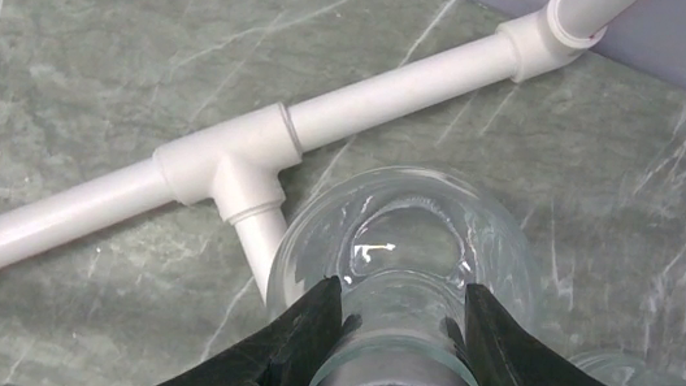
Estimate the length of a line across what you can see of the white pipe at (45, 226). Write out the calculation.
Actual span ~ 2.3 cm
Opposite edges: (36, 202), (53, 247)
Span in the image = sqrt((53 - 36)**2 + (247 - 202)**2) = 48 px
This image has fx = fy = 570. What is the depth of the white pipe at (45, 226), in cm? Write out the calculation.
Depth = focal length * actual span / span in the image = 570 * 2.3 / 48 = 27.3 cm
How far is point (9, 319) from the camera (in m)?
0.295
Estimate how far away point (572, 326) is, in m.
0.339
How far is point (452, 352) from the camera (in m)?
0.105
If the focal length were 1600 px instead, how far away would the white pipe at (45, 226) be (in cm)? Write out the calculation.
Depth = focal length * actual span / span in the image = 1600 * 2.3 / 48 = 76.7 cm
